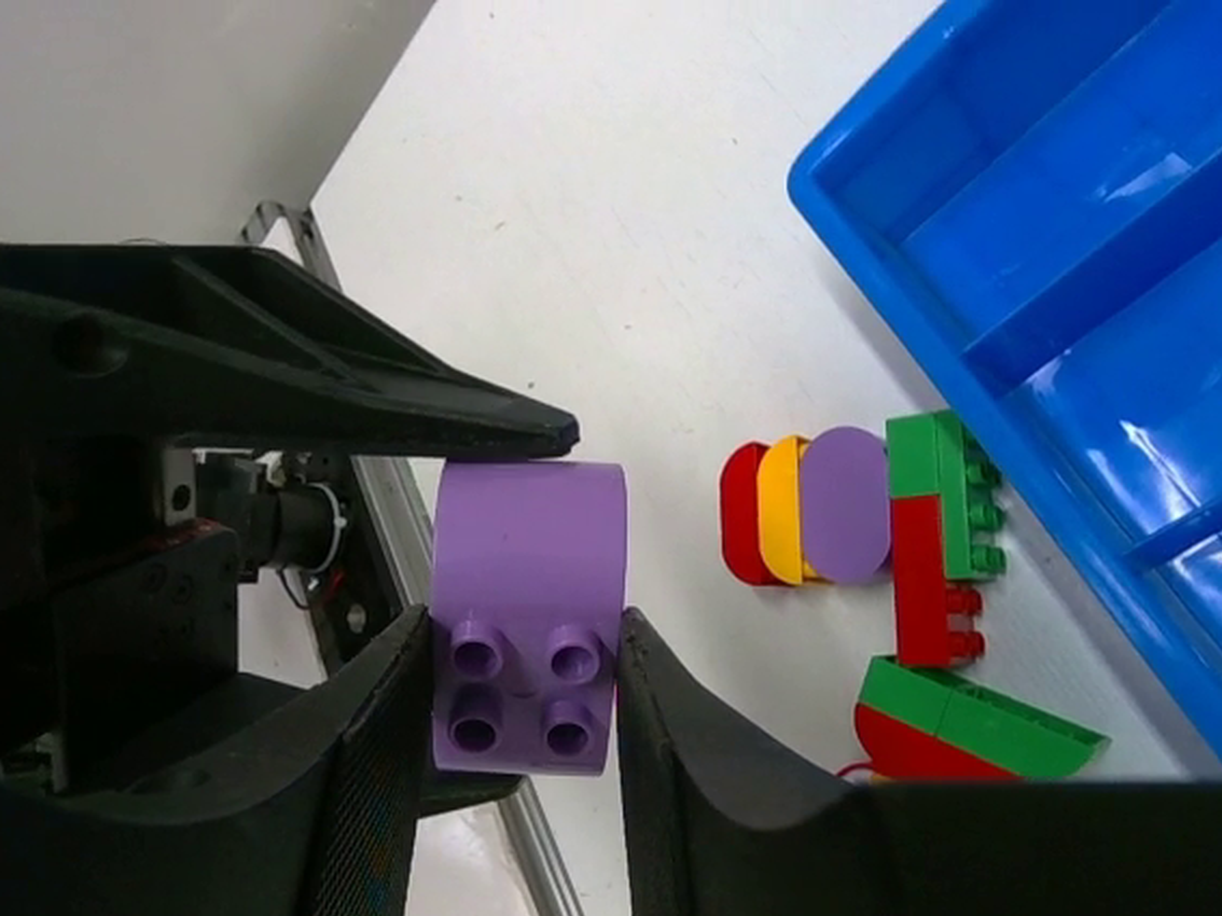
The camera is separated from the green brick near column 986, row 723 by 29.7 centimeters.
For the purple lego near column 526, row 604, the width is 3.0 centimeters.
The real-world length of the purple lego near column 526, row 604 comes to approximately 5.5 centimeters.
